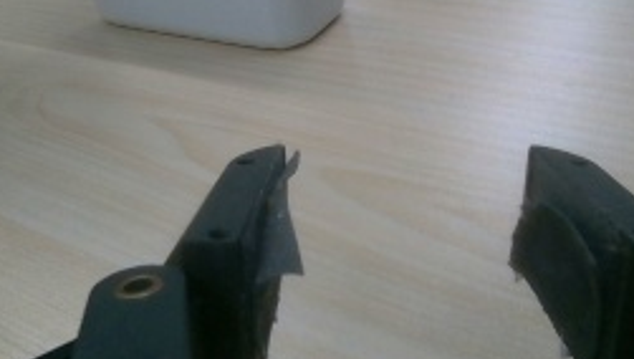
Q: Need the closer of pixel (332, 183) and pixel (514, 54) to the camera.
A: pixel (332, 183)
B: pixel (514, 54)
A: A
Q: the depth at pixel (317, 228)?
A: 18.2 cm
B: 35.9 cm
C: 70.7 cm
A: A
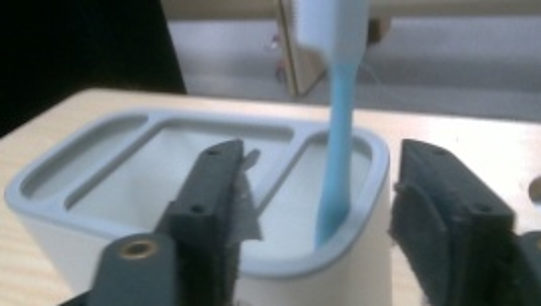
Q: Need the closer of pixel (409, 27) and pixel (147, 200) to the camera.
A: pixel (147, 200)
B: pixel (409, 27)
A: A
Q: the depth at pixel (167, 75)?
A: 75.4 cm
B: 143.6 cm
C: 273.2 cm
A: B
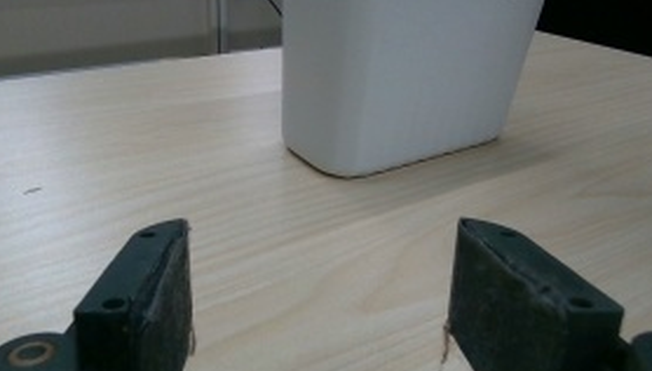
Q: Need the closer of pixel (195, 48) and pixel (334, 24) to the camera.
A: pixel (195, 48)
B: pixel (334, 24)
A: B
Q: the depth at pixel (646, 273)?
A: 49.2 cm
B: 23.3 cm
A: B
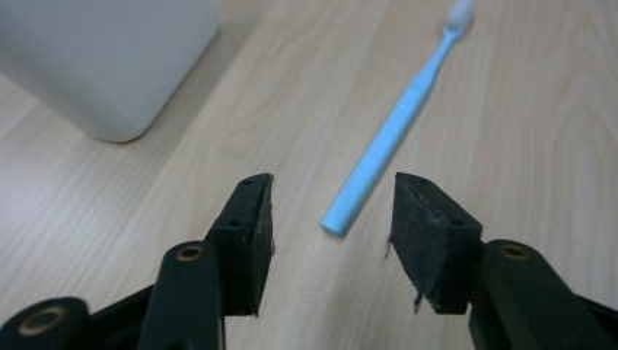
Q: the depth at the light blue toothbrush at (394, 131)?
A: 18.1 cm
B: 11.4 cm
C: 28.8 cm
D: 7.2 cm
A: A
